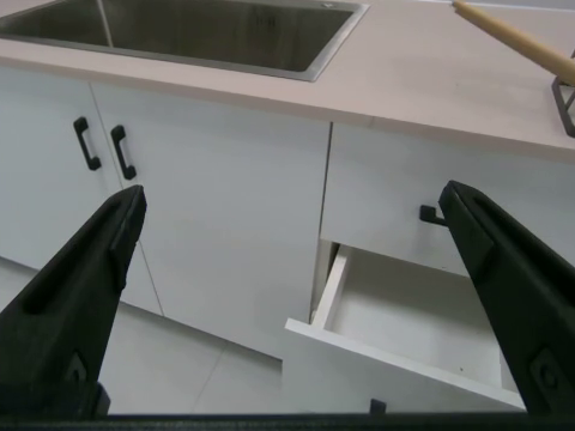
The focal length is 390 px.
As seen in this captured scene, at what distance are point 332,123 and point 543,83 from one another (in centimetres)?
28.9

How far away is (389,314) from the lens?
28.09 inches

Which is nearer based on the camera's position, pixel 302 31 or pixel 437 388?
pixel 437 388

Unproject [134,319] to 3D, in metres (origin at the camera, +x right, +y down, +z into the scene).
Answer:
(-0.410, 0.278, 1.024)

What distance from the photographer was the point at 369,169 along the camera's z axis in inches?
20.14

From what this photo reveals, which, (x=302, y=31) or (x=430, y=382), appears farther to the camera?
(x=302, y=31)

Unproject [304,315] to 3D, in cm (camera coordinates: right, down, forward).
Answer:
(3.2, 19.3, 75.2)

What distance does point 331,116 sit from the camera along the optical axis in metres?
0.467

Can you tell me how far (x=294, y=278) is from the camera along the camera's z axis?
0.693 m

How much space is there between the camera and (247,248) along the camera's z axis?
2.241ft

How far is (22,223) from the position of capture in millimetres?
892

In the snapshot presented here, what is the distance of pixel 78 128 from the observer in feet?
1.988

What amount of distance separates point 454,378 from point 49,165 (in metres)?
0.751

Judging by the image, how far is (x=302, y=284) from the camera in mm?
696

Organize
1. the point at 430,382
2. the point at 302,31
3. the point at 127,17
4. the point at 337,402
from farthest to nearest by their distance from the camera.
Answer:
the point at 127,17, the point at 302,31, the point at 337,402, the point at 430,382

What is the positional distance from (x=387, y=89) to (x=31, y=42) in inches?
22.80

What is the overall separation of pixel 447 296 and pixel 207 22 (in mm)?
766

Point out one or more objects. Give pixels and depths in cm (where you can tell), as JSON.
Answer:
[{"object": "chopstick", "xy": [557, 60]}, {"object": "open drawer", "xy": [401, 313], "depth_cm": 71.7}]
